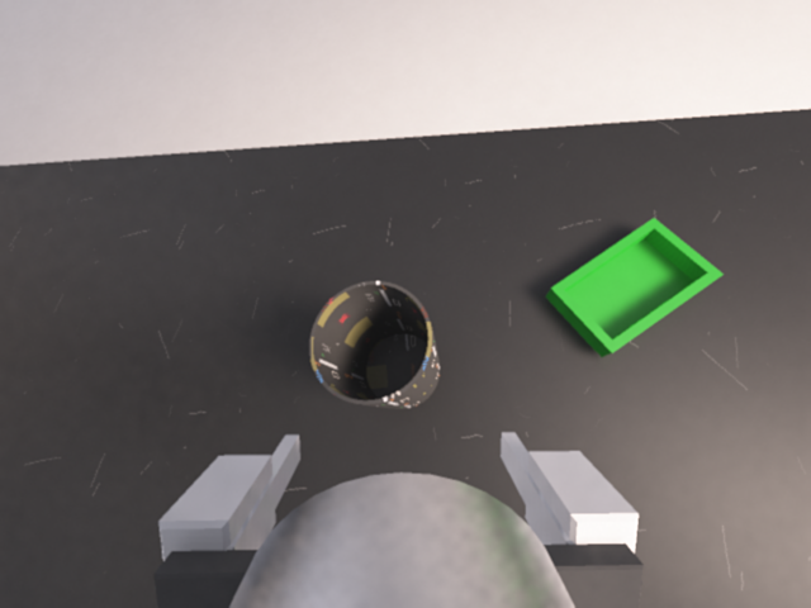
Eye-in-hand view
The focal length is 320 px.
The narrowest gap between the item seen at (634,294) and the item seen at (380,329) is 0.122 m.
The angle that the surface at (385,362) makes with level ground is 0°.
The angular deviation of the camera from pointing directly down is 22°.
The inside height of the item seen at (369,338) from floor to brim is 0.123 m.
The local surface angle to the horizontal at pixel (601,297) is 0°.
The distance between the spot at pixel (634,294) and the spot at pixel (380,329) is 0.243 m.
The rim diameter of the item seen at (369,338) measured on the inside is 0.075 m.
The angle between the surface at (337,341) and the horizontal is 89°.
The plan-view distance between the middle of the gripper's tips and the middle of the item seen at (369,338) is 0.065 m.
